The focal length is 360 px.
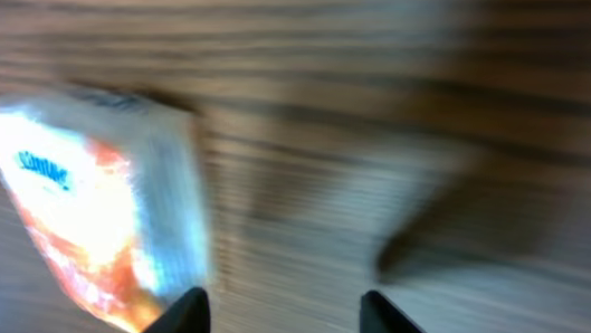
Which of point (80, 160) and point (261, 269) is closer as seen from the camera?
point (80, 160)

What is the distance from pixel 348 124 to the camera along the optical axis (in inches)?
3.15

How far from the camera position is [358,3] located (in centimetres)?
6.6

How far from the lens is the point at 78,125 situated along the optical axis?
3.19 inches

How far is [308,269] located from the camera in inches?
4.33

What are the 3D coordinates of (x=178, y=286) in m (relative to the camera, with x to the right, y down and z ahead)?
(-0.034, 0.035, 0.104)

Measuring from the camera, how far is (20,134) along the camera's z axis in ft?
0.276

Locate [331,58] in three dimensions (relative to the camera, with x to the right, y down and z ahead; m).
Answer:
(0.007, -0.022, 0.074)

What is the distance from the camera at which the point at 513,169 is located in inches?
2.82

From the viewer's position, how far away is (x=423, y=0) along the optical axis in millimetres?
62

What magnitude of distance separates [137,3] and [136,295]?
2.98 inches

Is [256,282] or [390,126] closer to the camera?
[390,126]

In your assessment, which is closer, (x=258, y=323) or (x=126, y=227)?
(x=126, y=227)

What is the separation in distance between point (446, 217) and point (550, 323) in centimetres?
3.8

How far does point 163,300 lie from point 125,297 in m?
0.010

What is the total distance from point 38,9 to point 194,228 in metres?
0.073

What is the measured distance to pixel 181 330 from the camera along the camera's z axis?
2.80 inches

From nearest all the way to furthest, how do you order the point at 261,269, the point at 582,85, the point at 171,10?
the point at 582,85
the point at 171,10
the point at 261,269

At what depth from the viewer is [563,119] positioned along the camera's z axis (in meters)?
0.064

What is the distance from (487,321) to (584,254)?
0.101 ft

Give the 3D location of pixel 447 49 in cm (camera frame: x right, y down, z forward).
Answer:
(2.7, -2.1, 6.5)

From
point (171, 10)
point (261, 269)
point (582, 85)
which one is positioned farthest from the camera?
point (261, 269)

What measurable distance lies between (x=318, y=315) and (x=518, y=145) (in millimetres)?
82
